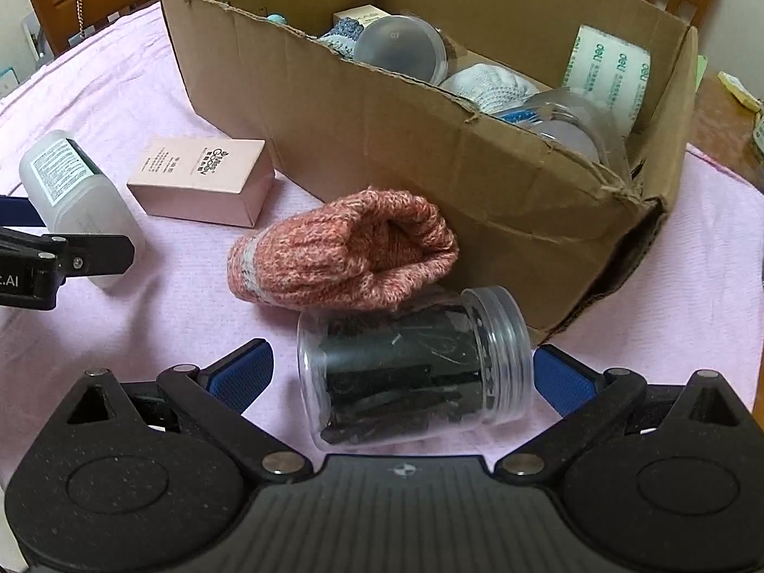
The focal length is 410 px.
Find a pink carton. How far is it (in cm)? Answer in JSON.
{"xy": [200, 180], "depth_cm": 19.1}
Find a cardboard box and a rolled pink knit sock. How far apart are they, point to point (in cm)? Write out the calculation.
Cardboard box: at (419, 139), depth ≈ 12.8 cm
Rolled pink knit sock: at (342, 254), depth ≈ 11.7 cm
Offset across the image ≈ 4.3 cm
Depth offset = 12.8 - 11.7 = 1.1 cm
Total distance = √(offset across the image² + depth offset²) = √(4.3² + 1.1²) = 4.4 cm
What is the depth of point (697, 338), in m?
0.184
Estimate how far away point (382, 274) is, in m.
0.137
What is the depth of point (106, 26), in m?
0.391
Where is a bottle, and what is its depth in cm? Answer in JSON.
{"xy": [80, 199], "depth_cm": 14.2}
